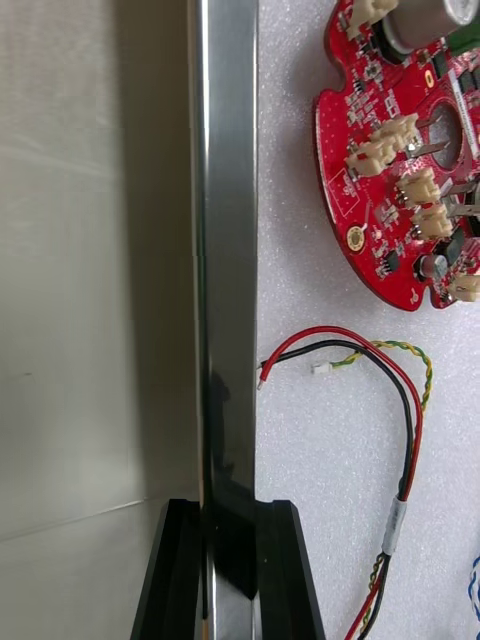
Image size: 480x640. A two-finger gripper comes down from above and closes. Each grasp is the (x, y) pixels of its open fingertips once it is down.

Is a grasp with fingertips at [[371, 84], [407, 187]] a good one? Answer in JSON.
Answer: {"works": false, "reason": "blocked"}

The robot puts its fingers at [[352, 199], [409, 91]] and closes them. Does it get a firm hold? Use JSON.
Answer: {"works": true}

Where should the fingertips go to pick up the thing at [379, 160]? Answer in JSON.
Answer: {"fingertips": [[344, 182], [417, 110]]}

